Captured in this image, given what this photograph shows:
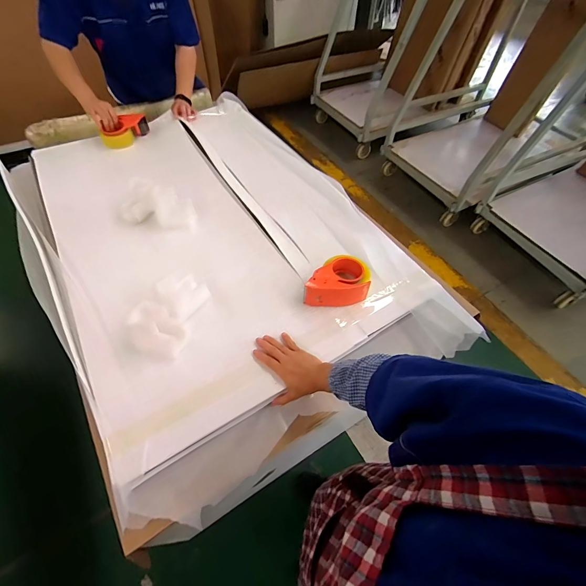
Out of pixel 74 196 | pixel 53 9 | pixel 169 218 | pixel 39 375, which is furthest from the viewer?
pixel 39 375

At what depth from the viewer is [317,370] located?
619mm

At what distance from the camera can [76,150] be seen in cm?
111.1

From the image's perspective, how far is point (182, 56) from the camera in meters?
1.253

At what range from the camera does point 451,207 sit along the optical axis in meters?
2.219

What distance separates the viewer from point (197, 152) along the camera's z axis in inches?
43.49

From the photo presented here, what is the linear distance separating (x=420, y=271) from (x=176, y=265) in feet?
2.050

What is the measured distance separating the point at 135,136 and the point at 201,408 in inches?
40.74

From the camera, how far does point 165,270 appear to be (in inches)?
31.21

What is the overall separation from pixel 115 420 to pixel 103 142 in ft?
3.248

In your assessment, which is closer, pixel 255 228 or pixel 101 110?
pixel 255 228

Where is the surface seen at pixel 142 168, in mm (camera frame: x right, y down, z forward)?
(-487, -401, 1032)

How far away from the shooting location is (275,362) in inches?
25.50

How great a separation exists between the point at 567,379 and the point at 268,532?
5.404ft

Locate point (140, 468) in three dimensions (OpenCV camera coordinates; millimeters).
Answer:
(-260, 299, 547)

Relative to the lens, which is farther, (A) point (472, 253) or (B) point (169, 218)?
(A) point (472, 253)

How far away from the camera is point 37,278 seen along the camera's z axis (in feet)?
2.576

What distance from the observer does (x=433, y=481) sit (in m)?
0.265

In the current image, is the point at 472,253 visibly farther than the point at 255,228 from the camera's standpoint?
Yes

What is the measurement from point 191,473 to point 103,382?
251 millimetres

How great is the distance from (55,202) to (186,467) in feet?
2.806

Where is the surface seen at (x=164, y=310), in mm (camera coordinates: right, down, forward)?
(-263, 35, 655)

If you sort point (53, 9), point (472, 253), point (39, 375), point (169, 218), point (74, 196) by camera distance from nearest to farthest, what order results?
point (169, 218)
point (74, 196)
point (53, 9)
point (39, 375)
point (472, 253)
